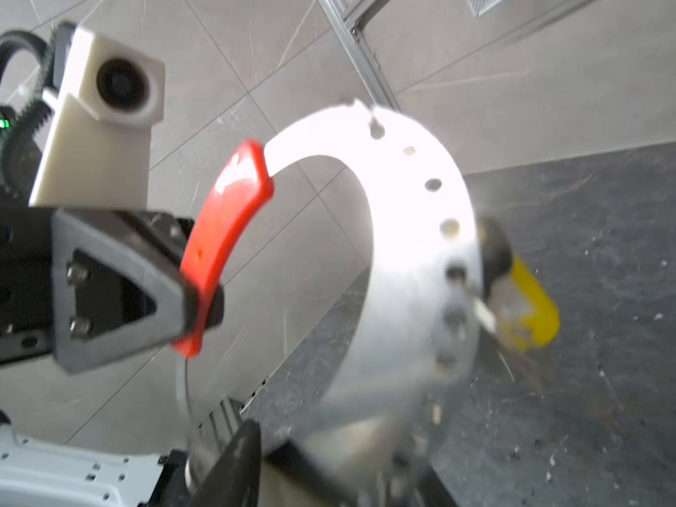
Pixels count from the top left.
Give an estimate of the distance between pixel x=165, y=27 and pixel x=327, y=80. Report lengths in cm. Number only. 34.8
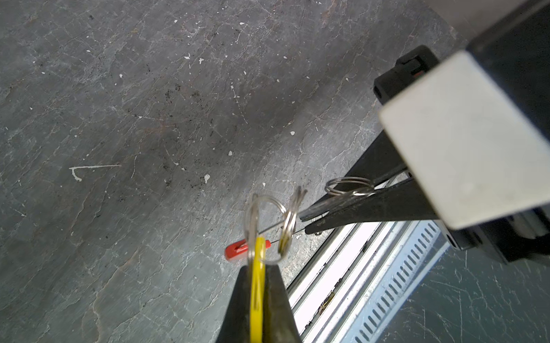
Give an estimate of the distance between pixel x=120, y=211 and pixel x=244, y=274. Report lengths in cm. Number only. 31.4
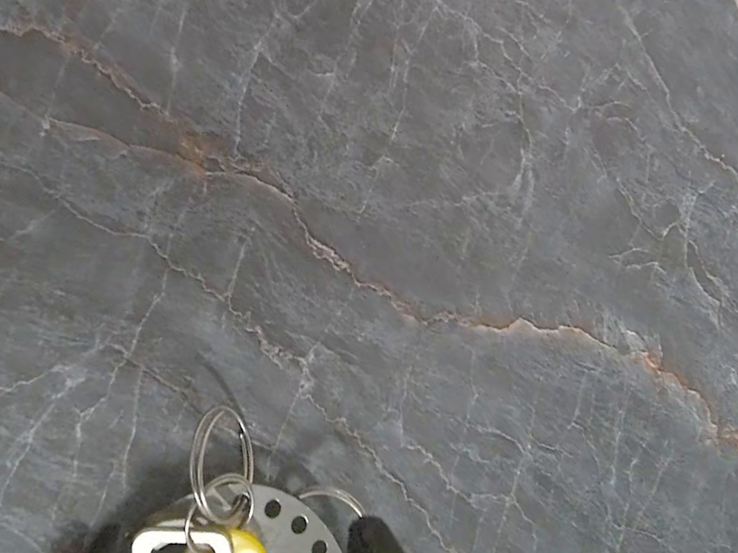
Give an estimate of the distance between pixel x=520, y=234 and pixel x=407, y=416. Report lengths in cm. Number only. 6.2
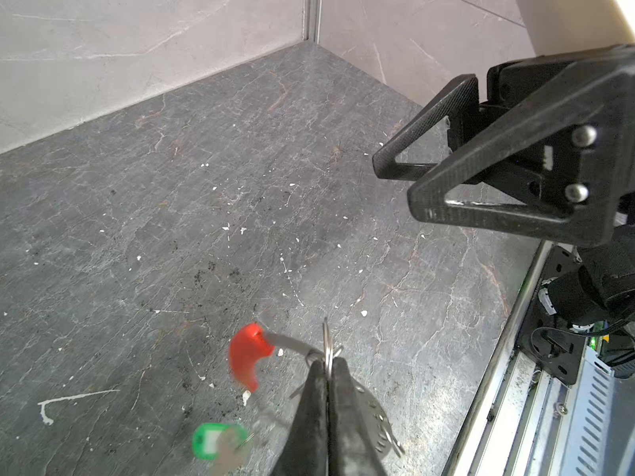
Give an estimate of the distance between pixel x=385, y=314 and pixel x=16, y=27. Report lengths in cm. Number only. 63.2
